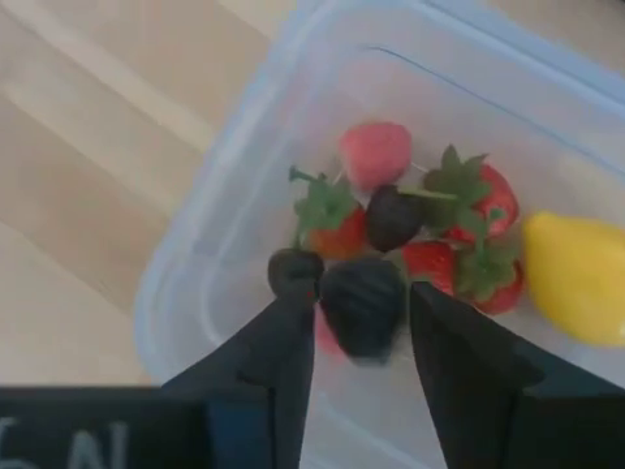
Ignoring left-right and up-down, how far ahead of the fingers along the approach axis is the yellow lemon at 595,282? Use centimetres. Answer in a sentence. The forward distance from the fingertips along the tool axis to the yellow lemon at 595,282 is 3.3 cm.
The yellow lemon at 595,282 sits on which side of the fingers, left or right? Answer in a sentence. With the gripper as reference, the yellow lemon at 595,282 sits to the right.
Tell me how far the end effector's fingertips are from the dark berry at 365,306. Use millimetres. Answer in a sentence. The separation between the fingertips and the dark berry at 365,306 measures 2 mm.
